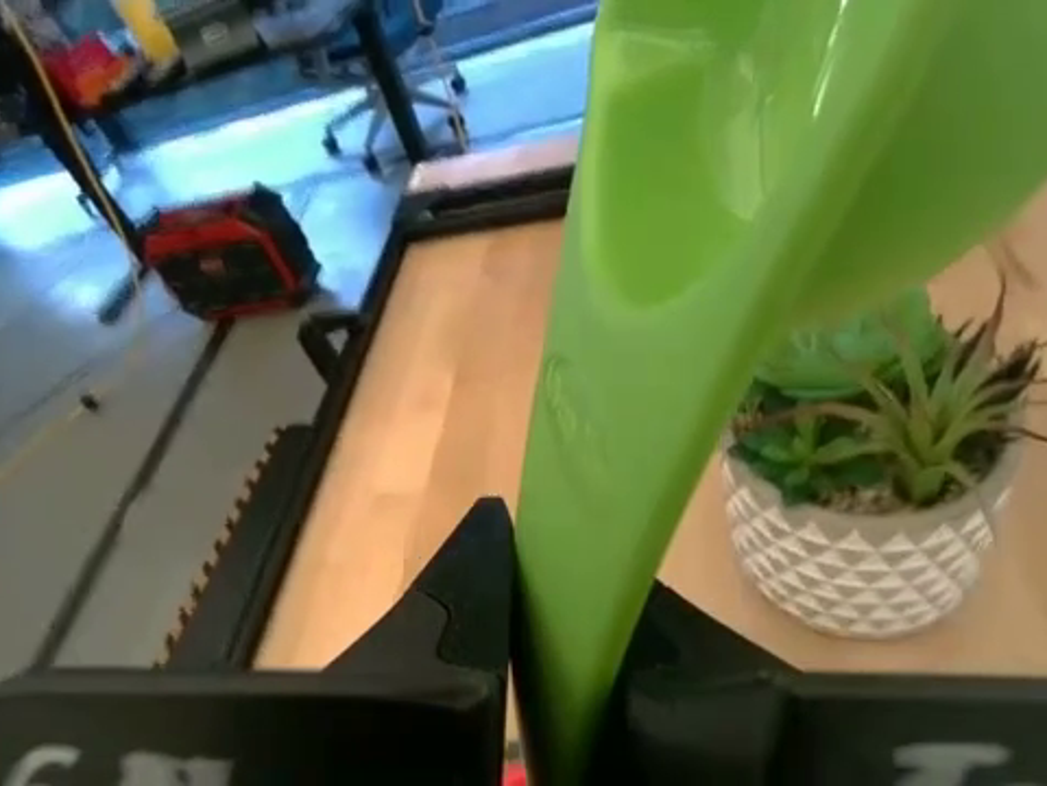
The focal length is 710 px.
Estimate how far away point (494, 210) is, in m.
0.78
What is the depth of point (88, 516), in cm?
205.8
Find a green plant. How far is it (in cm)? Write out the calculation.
Pixel: (882, 448)
Endpoints: (899, 331), (933, 505)
Span in the image = sqrt((933 - 899)^2 + (505 - 331)^2) = 177 px
True span: about 7.7 cm
Distance from the camera = focal length * true span / span in the image = 710 * 7.7 / 177 = 30.9 cm
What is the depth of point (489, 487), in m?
0.55
